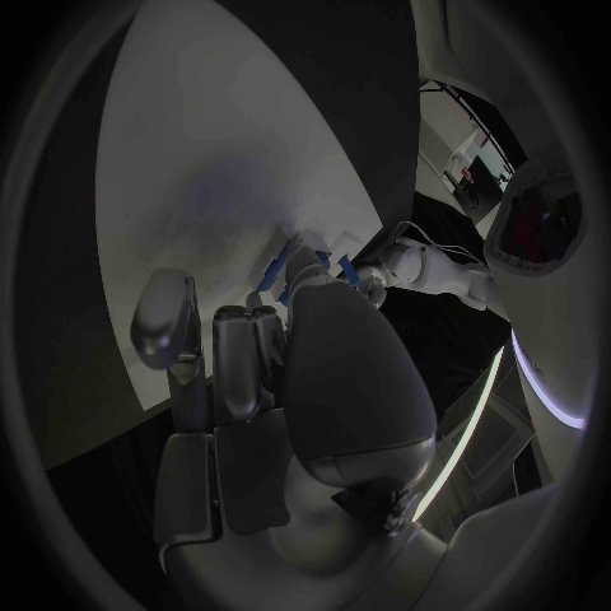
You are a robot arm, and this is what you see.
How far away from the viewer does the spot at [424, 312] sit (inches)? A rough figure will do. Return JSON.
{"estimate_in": 39}
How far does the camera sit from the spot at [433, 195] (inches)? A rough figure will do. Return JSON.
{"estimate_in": 41}
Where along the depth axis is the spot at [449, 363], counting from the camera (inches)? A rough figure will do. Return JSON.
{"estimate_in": 37}
